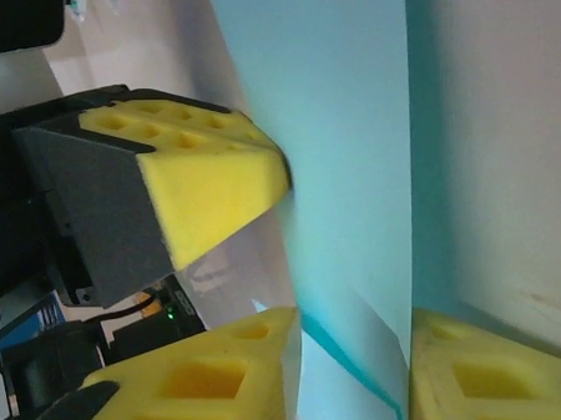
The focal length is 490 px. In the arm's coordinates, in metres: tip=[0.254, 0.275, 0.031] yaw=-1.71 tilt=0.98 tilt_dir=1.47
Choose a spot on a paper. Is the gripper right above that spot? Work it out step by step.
Paper: at (308, 5)
Going straight down, the gripper lands at: (432, 286)
Error right in the picture ≈ -0.043 m
Error up in the picture ≈ 0.052 m
Picture right, in the arm's axes = (cos(yaw), sin(yaw)) = (cos(-1.71), sin(-1.71)) = (-0.139, -0.990)
Picture up, in the arm's axes = (-sin(yaw), cos(yaw)) = (0.990, -0.139)
Move = error right · picture right + error up · picture up = -0.043 · (-0.139, -0.990) + 0.052 · (0.990, -0.139) = (0.057, 0.035) m
Target = tip + move = (0.254, 0.275) + (0.057, 0.035) = (0.311, 0.310) m
Length of the move = √(0.057² + 0.035²) = 0.067 m
Lined up (within 0.02 m)? 0.067 ≥ 0.02, so no
